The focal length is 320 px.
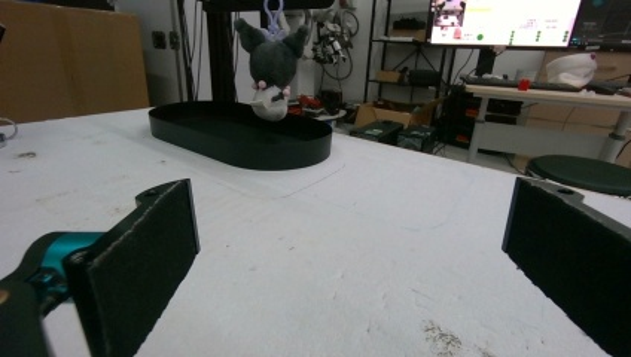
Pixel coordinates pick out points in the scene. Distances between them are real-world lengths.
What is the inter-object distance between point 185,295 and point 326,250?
0.093 m

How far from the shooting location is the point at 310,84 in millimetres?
3335

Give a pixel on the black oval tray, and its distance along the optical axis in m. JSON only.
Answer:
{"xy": [246, 146], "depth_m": 0.351}

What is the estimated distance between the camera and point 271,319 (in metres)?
0.167

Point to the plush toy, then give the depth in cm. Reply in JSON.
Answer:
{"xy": [271, 70], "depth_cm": 42.2}

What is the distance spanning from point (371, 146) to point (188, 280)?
1.062ft

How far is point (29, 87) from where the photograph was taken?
4.225 feet

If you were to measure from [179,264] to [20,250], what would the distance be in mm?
204

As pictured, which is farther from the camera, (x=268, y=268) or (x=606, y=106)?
(x=606, y=106)

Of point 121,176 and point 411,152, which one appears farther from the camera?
point 411,152

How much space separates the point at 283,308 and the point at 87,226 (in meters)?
0.170

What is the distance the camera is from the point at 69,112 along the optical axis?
1.429 m

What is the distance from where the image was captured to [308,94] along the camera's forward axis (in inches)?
132.74

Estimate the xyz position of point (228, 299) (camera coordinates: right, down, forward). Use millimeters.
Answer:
(-48, 68, 179)

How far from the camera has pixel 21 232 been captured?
229 mm

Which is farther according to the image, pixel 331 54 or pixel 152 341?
pixel 331 54

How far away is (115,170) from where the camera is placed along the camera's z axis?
0.339m

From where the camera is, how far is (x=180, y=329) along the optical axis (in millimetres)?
159

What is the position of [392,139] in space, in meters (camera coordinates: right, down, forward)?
(0.413, -0.209, 1.741)
